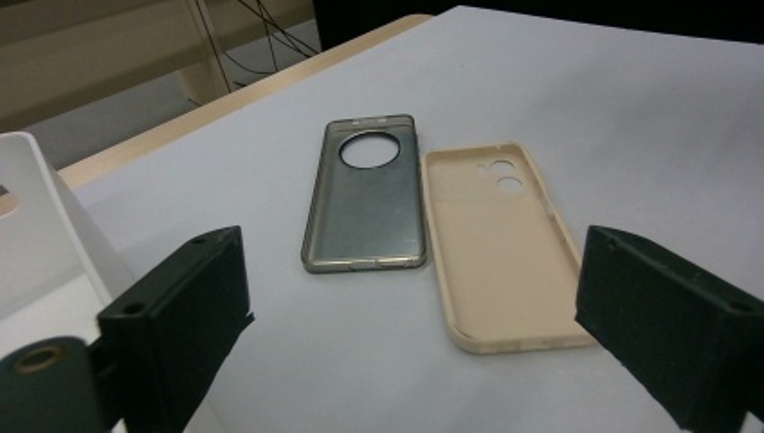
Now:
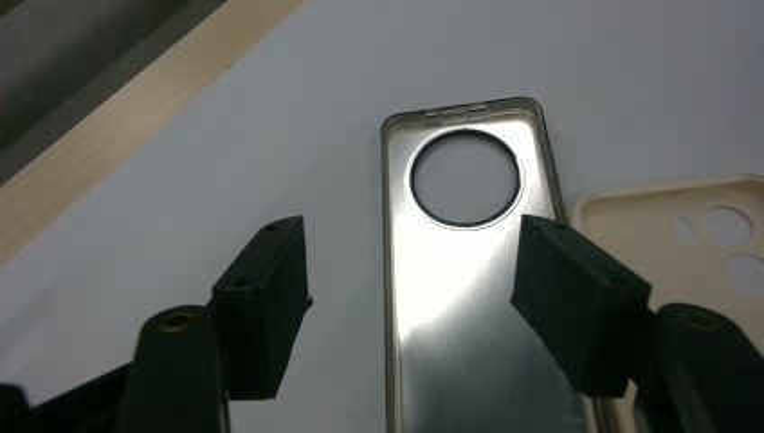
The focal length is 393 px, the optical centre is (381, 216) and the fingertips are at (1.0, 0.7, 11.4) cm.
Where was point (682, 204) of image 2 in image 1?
[481, 159]
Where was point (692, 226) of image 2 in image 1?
[486, 168]
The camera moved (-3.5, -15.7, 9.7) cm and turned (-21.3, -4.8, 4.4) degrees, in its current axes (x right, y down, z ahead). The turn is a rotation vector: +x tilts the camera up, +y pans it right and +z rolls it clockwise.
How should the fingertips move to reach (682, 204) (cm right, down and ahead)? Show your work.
In image 1: (481, 159)
Lens distortion: small
With the camera's turn undone = (481, 159) rotated by (21.3, 4.8, -4.4) degrees = (523, -22)
Shift in y = -22 - 204 = -226 px
Pixels from centre = -22 - 216 = -238 px
Depth = (focal length * move down - pixels from centre * move ahead) / shift = (393 * (-15.7) - (-238) * 9.7) / (-226) = (-6170.1 - (-2308.6)) / (-226) = -3861.5 / (-226) = 17.1 cm
Right of the camera ~ 13.3 cm
Down from the camera ~ -0.5 cm
Offset = (right, down, depth) - fingertips = (13.3, -0.5, 17.1) - (1.0, 0.7, 11.4) = (12.3, -1.2, 5.7) cm
Between the fingers? no
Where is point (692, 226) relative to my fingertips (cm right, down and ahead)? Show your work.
In image 1: (486, 168)
Lens distortion: small
With the camera's turn undone = (486, 168) rotated by (21.3, 4.8, -4.4) degrees = (528, -11)
Shift in y = -11 - 226 = -237 px
Pixels from centre = -11 - 216 = -227 px
Depth = (focal length * move down - pixels from centre * move ahead) / shift = (393 * (-15.7) - (-227) * 9.7) / (-237) = (-6170.1 - (-2201.9)) / (-237) = -3968.2 / (-237) = 16.7 cm
Right of the camera ~ 13.4 cm
Down from the camera ~ 0.4 cm
Offset = (right, down, depth) - fingertips = (13.4, 0.4, 16.7) - (1.0, 0.7, 11.4) = (12.4, -0.3, 5.3) cm
Between the fingers? no
